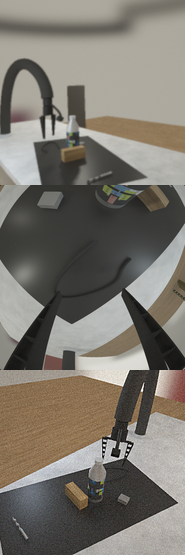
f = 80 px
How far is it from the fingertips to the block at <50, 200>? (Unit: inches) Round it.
7 in

